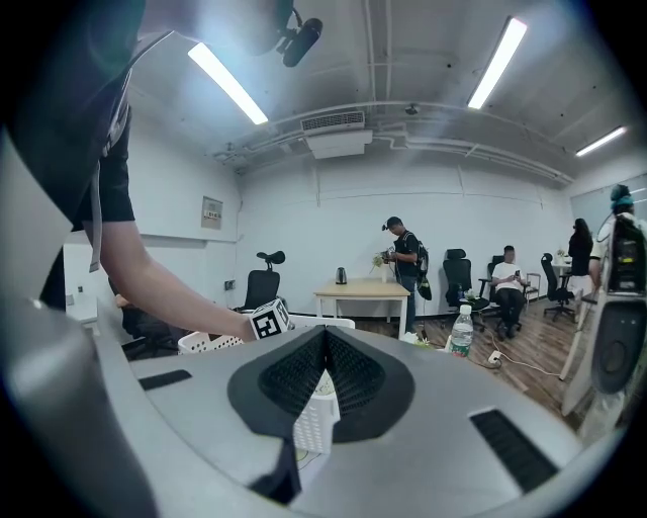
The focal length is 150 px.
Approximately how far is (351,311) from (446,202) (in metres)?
2.498

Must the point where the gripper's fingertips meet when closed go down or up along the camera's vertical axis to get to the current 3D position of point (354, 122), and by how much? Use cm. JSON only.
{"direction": "up", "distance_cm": 184.0}

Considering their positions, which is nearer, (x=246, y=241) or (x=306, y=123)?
(x=306, y=123)

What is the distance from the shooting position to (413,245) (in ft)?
5.656

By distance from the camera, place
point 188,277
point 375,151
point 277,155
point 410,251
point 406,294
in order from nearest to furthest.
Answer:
point 406,294
point 410,251
point 188,277
point 375,151
point 277,155

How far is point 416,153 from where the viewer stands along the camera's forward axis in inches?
88.65

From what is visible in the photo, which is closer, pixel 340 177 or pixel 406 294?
pixel 406 294

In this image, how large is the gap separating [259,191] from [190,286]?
7.464 feet

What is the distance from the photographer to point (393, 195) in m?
2.363

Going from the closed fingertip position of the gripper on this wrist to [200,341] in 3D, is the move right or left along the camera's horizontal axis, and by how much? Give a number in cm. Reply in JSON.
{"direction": "left", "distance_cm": 29.5}

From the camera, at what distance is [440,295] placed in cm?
218.1

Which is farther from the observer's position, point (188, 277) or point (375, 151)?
point (375, 151)

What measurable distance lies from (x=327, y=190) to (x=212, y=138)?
229.3 cm

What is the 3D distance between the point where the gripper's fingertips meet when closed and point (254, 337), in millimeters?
279

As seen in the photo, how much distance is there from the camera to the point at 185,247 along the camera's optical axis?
1.999 metres

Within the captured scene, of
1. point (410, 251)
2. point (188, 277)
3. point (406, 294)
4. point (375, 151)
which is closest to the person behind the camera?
point (406, 294)

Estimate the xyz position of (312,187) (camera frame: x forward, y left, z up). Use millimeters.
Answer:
(2684, 255, 1228)

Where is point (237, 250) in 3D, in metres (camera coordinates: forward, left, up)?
(3.117, 1.992, 0.085)

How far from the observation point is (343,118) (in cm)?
166.7

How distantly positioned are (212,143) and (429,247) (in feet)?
13.783

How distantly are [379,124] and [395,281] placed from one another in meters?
2.365

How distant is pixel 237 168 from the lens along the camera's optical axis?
2.942m

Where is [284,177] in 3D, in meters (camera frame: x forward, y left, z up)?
(2.828, 0.846, 1.540)

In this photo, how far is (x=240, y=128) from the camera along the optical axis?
1937 millimetres

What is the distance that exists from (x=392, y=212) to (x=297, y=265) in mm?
1884

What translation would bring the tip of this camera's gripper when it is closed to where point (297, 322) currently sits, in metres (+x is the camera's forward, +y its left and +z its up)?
(0.307, 0.076, -0.142)

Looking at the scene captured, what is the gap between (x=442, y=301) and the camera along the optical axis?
2172mm
